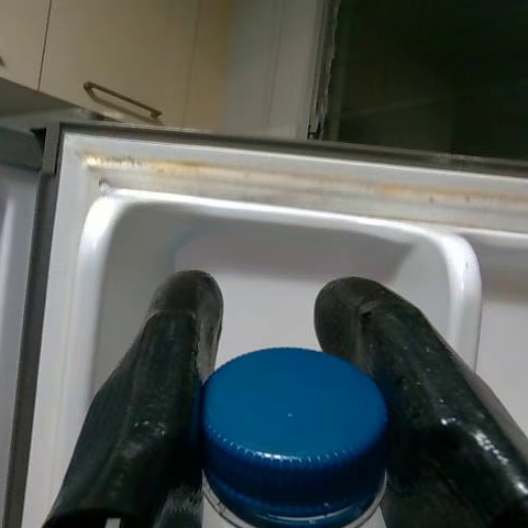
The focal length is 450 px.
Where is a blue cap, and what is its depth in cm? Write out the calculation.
Pixel: (295, 418)
Opposite edges: (205, 436), (385, 436)
Size in the image = 385 - 205 = 180 px
Physical size ≈ 2.5 cm
Depth = focal length · physical size / size in the image = 450 · 2.5 / 180 = 6.2 cm
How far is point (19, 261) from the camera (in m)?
0.257
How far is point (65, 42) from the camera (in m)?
0.870
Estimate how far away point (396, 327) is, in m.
0.071
